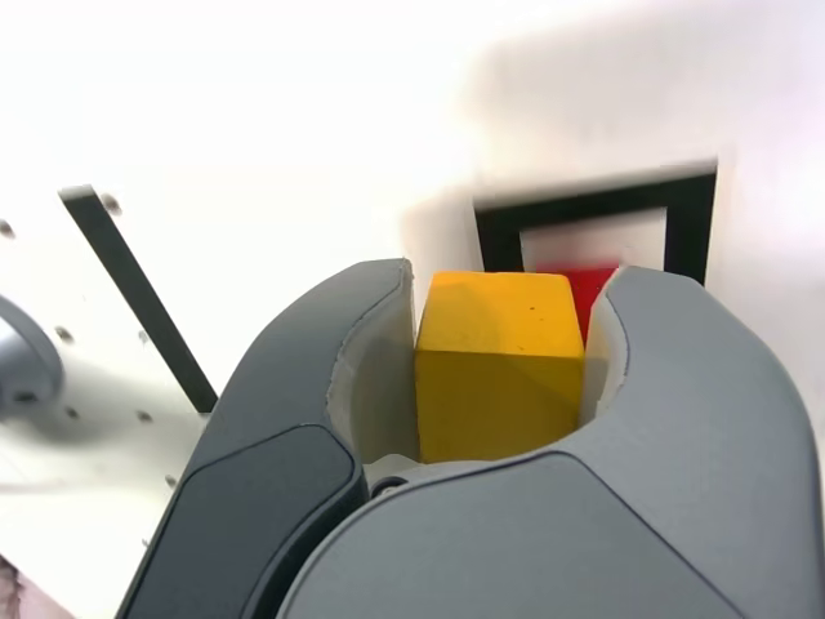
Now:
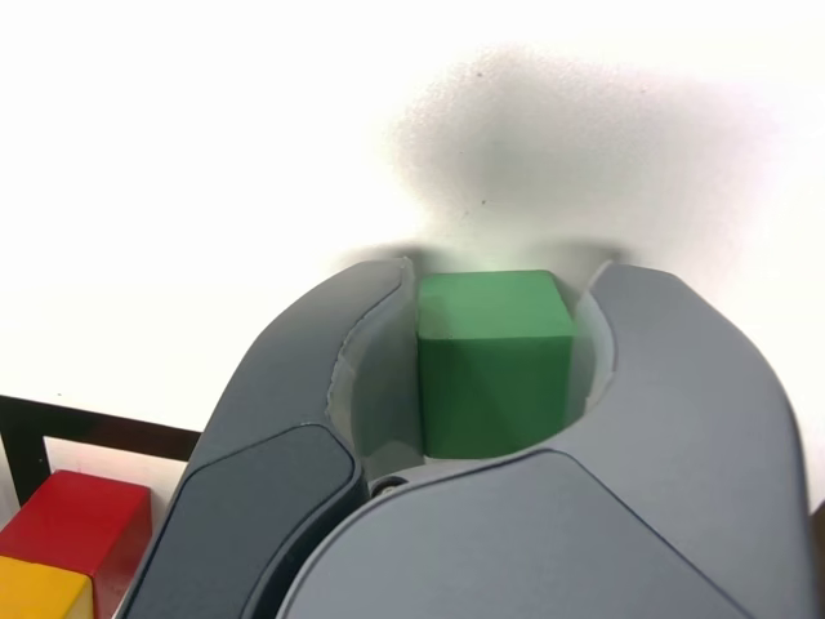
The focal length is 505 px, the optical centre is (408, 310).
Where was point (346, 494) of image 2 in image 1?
on the gripper
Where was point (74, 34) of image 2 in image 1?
out of view
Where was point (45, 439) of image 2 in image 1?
[522, 239]
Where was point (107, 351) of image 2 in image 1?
[588, 110]
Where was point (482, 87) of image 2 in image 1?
out of view
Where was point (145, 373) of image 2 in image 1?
[625, 121]
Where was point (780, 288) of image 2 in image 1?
out of view
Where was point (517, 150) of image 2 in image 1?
out of view
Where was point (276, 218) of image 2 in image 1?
out of view
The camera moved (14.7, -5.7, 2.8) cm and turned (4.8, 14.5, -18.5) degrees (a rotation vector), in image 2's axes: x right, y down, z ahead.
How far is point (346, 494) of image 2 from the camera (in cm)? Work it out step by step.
In image 1: it moves with the camera, so can't triangulate
Depth by eye ≈ 6.7 cm
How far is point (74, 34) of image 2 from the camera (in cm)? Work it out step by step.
In image 1: out of view, so can't triangulate
Depth by eye ≈ 13.4 cm
